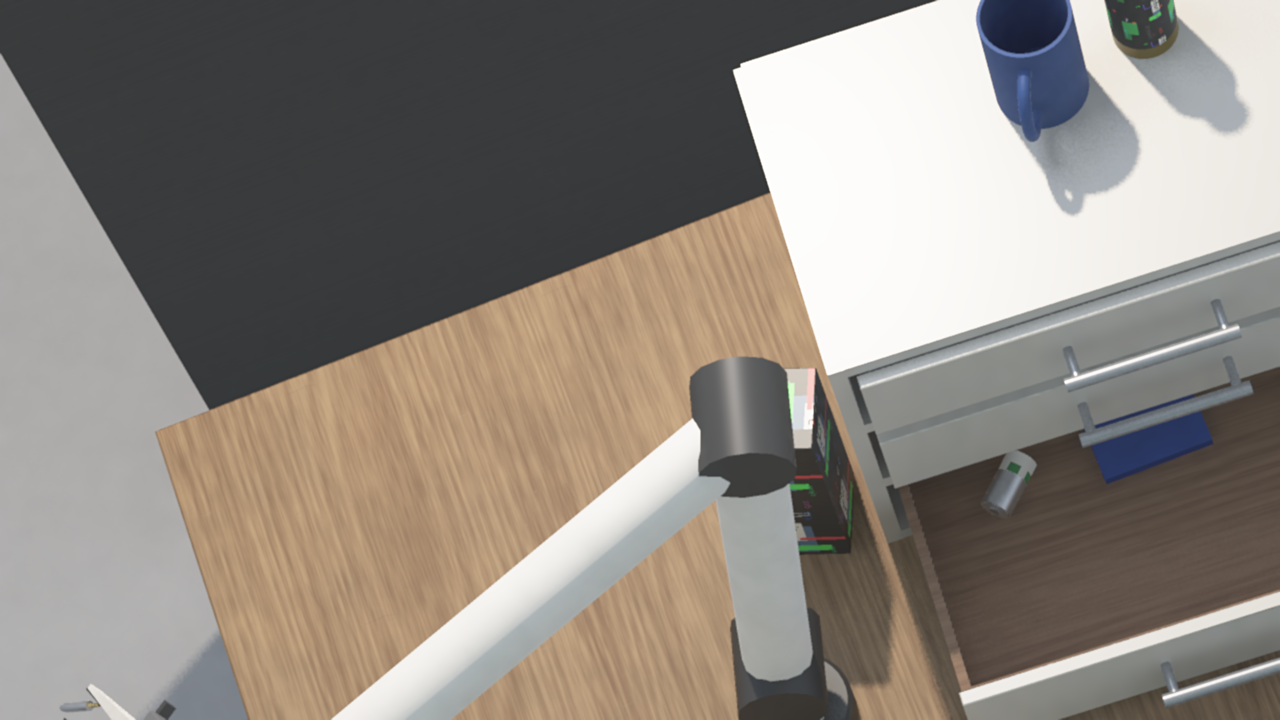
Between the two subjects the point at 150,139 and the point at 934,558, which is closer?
the point at 934,558

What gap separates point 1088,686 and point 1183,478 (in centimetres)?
21.3

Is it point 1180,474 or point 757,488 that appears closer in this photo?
point 757,488

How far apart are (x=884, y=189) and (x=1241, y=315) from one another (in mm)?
292

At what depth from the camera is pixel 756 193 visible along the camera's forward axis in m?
5.251

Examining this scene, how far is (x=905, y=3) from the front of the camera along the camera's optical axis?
5050 mm

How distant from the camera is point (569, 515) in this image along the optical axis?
4512 millimetres

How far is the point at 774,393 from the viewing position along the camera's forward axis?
390.8cm

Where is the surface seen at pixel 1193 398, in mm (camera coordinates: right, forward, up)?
(431, 4277, -30)

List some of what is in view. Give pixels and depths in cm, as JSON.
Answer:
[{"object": "plug", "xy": [78, 706], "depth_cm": 425.6}, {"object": "battery", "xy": [1008, 484], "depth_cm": 440.2}]

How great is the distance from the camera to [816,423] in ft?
14.105

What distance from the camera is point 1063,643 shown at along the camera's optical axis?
4359 millimetres

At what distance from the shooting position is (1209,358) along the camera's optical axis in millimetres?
4283

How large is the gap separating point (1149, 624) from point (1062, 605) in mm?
72

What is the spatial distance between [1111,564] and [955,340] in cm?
30.1

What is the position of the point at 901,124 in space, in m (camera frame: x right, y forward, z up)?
(0.203, 4.263, 0.183)

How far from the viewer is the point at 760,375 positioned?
12.821 ft

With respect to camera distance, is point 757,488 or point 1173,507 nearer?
point 757,488
